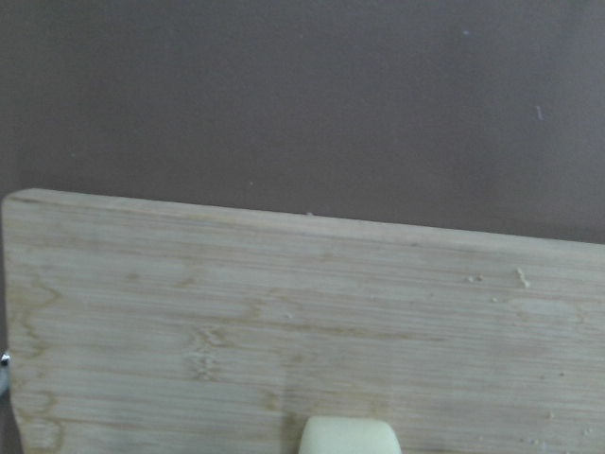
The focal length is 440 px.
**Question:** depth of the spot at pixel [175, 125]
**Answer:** Close to 161 mm.

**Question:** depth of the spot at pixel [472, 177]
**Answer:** Close to 168 mm.

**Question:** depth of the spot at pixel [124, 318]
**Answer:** Close to 164 mm.

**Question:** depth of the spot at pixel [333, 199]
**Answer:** Close to 168 mm.

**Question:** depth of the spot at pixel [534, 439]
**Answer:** Close to 179 mm.

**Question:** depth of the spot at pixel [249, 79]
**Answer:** Close to 158 mm.

